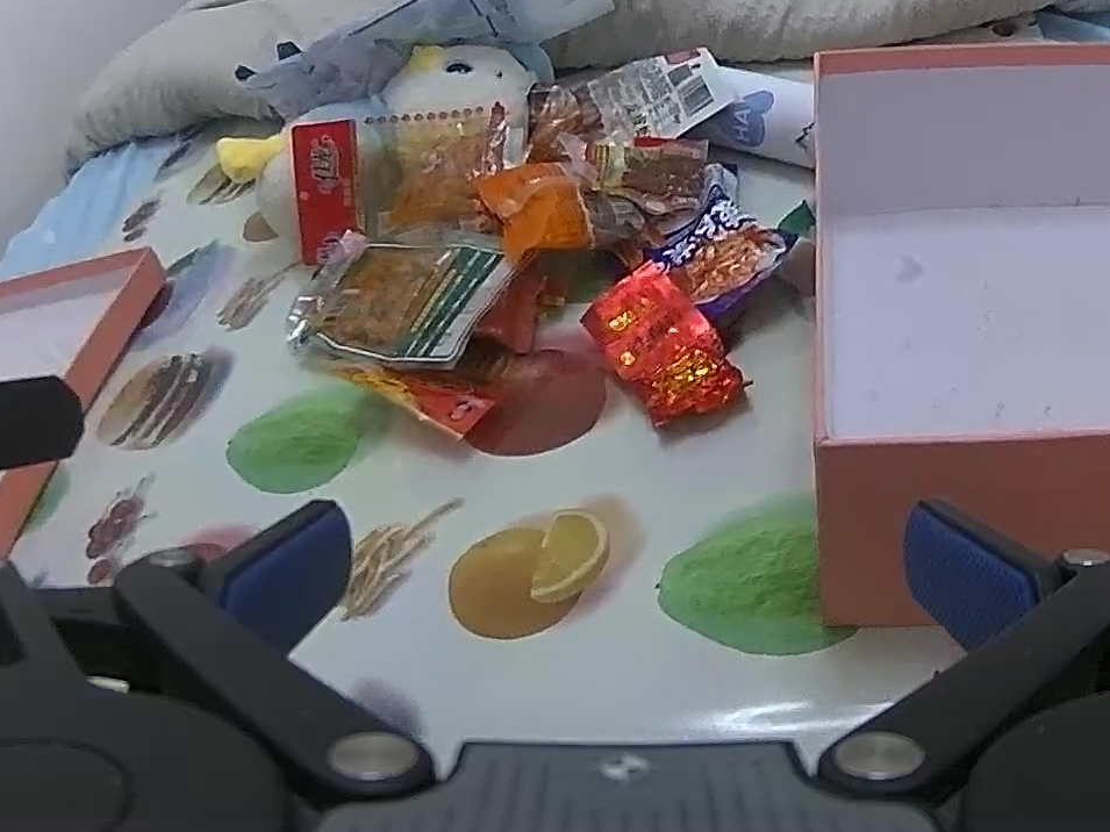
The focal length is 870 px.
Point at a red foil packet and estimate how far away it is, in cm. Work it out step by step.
Location: (657, 341)
Edges: (623, 379), (706, 319)
Span in the image = √((706 - 623)² + (379 - 319)²) = 102 px
Physical span ≈ 5.6 cm
Depth = focal length × physical span / span in the image = 870 × 5.6 / 102 = 47.8 cm
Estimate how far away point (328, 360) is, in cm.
54.1
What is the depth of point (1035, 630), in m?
0.071
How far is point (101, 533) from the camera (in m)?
0.446
